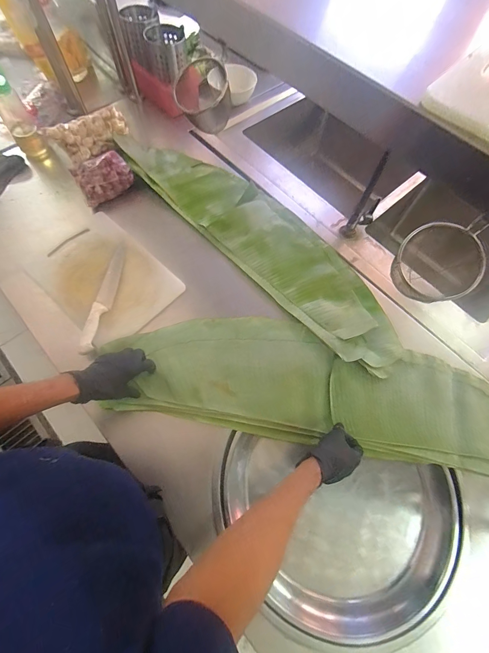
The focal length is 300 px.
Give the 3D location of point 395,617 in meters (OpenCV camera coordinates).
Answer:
(0.258, 0.494, 0.505)

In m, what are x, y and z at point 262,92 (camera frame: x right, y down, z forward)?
(0.064, -0.828, 1.049)

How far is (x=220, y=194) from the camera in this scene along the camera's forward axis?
835mm

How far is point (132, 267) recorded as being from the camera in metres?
0.739

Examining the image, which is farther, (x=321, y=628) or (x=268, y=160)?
(x=268, y=160)

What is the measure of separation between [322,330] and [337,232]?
334mm

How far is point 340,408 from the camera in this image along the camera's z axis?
0.633 m

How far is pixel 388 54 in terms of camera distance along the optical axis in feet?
1.979

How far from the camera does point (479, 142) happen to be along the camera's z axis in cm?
22.9

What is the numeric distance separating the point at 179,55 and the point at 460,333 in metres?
1.112

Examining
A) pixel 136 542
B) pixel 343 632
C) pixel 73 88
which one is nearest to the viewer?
pixel 136 542

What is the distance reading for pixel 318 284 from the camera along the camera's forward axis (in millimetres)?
743

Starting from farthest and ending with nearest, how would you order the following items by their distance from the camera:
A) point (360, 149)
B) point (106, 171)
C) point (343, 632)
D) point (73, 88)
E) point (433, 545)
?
point (360, 149)
point (73, 88)
point (106, 171)
point (433, 545)
point (343, 632)

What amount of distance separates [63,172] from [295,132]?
0.965m

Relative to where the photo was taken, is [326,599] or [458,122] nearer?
[458,122]

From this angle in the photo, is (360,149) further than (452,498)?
Yes

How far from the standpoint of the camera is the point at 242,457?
23.94 inches

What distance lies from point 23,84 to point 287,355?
116.1 centimetres

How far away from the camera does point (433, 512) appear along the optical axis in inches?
22.99

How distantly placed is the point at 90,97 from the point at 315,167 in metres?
0.945

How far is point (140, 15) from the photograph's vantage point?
0.913 m

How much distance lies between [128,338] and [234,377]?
0.838 feet

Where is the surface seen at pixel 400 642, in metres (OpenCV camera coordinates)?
(0.261, 0.528, 0.496)
